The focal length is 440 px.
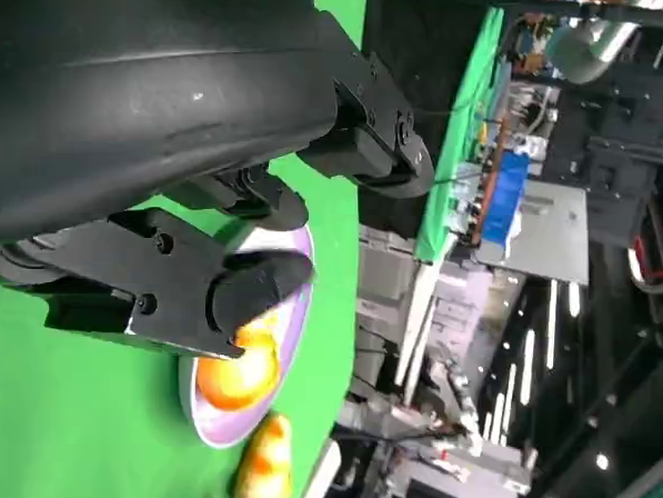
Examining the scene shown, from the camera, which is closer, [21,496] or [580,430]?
[21,496]

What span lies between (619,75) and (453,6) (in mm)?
1845

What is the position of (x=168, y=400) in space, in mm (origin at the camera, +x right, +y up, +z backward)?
(-112, -104, -301)

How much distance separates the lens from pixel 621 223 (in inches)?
84.17

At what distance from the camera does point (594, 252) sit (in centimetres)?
533.5

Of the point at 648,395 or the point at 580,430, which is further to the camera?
the point at 580,430

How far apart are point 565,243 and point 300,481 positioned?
4.019 feet

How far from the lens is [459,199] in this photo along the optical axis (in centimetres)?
111.6

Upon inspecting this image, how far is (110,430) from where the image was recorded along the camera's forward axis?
0.252m

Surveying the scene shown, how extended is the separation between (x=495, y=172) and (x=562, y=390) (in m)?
4.849

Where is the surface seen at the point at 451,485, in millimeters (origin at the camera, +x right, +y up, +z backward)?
(881, -1745, -3165)

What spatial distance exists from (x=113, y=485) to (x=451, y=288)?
5902 mm

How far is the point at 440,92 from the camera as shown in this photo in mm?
909

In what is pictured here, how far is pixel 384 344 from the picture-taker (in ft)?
13.487

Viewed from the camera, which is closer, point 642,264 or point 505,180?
point 505,180

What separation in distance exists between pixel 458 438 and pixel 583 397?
2907 millimetres

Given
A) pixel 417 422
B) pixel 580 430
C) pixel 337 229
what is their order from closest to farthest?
pixel 337 229 → pixel 417 422 → pixel 580 430

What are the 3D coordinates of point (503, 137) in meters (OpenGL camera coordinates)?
(0.500, 0.326, -1.252)

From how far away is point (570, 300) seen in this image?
5359 mm

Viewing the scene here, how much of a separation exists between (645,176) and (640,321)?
3.286 m

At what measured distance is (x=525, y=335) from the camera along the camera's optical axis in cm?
552.5

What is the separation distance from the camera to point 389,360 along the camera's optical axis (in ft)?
13.319

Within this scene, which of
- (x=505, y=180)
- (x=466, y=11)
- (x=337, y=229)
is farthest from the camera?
(x=505, y=180)
